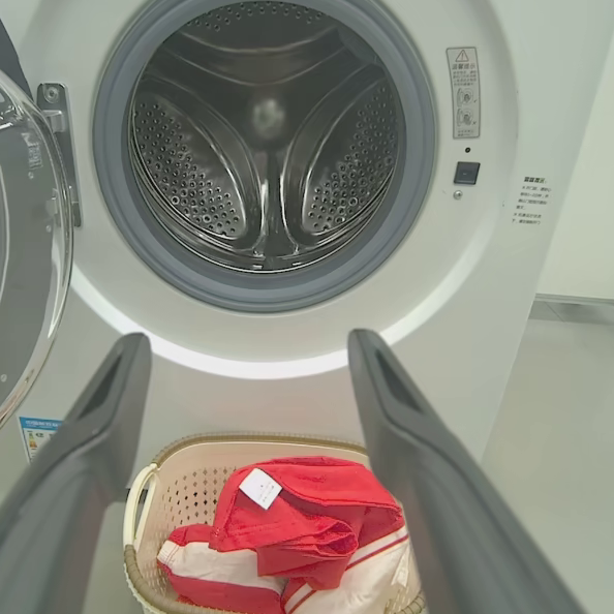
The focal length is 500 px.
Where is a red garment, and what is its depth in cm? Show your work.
Location: (334, 511)
Edges: (295, 577), (324, 457)
Apparent span = sqrt((324 - 295)^2 + (577 - 457)^2) = 123 px
Actual span: about 11.2 cm
Distance = focal length * actual span / apparent span = 500 * 11.2 / 123 = 45.5 cm
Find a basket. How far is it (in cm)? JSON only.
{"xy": [186, 474], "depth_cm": 59.0}
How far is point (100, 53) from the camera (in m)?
0.437
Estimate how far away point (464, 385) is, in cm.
55.6
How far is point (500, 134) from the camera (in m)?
0.446
